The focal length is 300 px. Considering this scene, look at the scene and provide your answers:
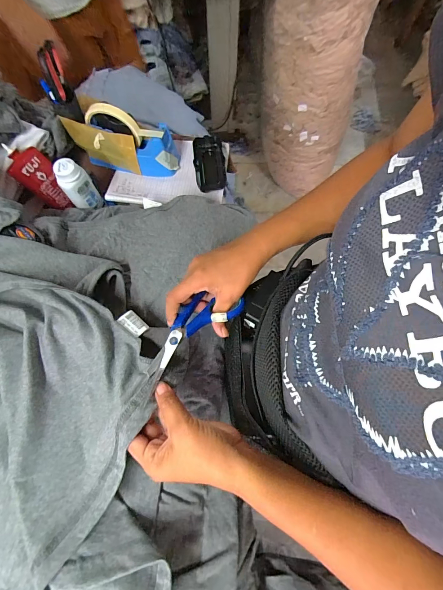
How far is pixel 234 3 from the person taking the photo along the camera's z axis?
3.680 ft

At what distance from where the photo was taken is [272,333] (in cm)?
30.9

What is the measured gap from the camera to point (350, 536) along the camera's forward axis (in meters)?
0.243

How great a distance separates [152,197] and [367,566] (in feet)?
1.778

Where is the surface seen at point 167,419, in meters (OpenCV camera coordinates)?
(-0.051, 0.118, 0.284)

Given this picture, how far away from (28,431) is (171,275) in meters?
0.243

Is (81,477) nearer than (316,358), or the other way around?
(316,358)

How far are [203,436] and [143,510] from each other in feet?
0.492

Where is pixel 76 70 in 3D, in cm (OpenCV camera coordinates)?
(-42.1, -65.0, 86.4)

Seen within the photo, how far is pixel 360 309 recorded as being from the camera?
0.188 metres

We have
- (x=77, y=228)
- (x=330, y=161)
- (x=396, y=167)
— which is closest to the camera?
(x=396, y=167)

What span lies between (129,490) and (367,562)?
0.244 m

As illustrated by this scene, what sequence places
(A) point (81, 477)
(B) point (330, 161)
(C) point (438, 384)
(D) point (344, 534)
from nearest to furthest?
(C) point (438, 384)
(D) point (344, 534)
(A) point (81, 477)
(B) point (330, 161)

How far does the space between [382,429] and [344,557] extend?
15.7 centimetres

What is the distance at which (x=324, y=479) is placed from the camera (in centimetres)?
28.1

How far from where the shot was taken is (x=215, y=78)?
1401mm

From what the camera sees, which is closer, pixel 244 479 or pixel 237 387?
pixel 244 479

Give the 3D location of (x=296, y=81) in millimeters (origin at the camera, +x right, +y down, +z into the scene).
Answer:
(274, -779, 1087)

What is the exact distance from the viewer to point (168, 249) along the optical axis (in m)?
0.431

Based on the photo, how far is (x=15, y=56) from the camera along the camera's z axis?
82.1cm

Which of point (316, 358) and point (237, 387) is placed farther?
point (237, 387)

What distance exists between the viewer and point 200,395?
1.284 feet

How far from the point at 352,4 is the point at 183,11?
0.905 meters
